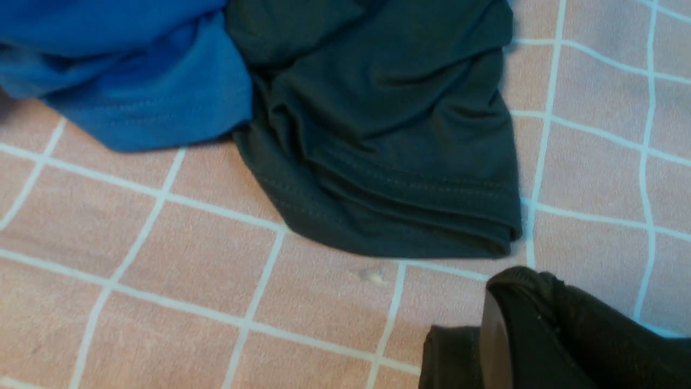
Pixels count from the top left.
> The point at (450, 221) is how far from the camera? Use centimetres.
I'd say 18.0cm.
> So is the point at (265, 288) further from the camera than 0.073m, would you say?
Yes
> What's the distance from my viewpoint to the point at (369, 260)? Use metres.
Somewhere near 0.189m.
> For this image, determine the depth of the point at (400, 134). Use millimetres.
About 191mm from the camera.
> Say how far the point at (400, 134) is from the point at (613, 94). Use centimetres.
Best guess: 10.5cm.
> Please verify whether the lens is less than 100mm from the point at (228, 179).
No
